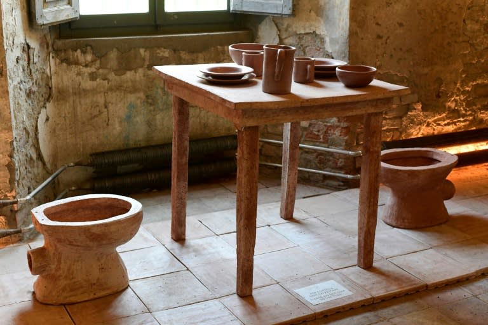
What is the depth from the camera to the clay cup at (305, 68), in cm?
331.4
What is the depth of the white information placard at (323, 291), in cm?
321.3
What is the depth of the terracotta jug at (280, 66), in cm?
301.8
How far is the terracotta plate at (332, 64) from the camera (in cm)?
355.5
